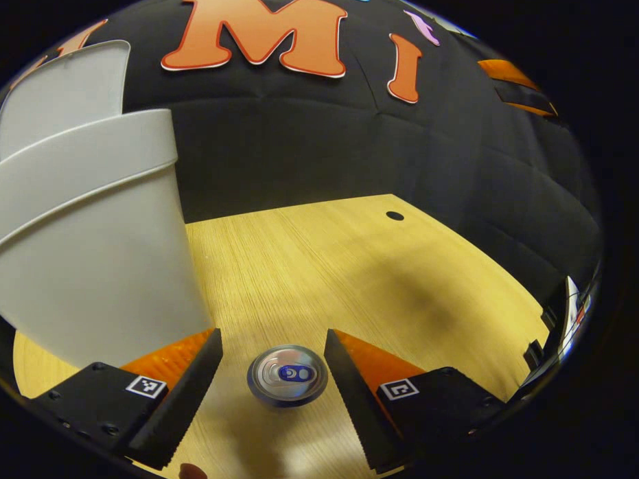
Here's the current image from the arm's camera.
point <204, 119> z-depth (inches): 13.2
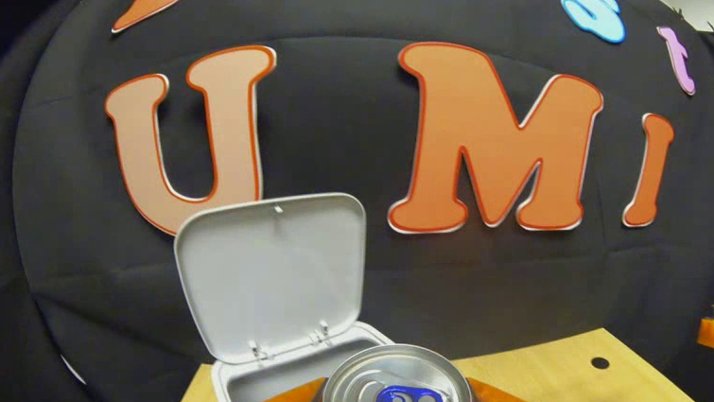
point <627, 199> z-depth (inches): 19.2
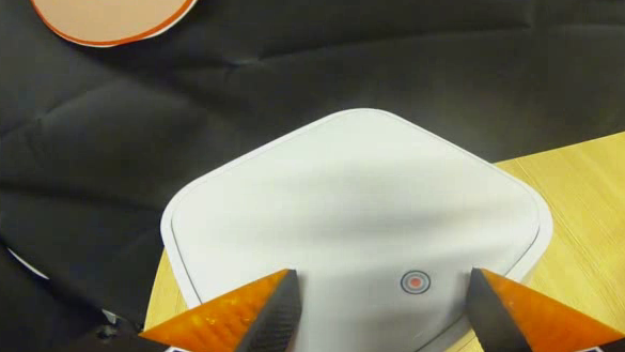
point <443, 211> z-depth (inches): 8.2
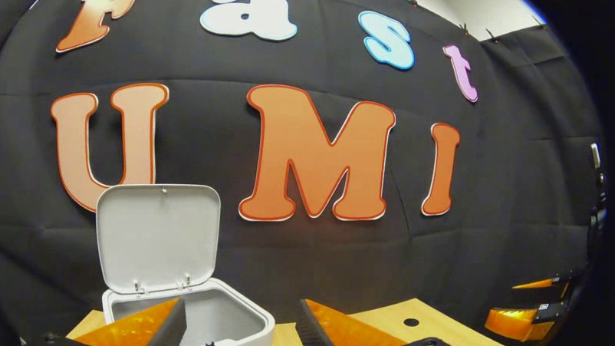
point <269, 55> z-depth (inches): 21.0
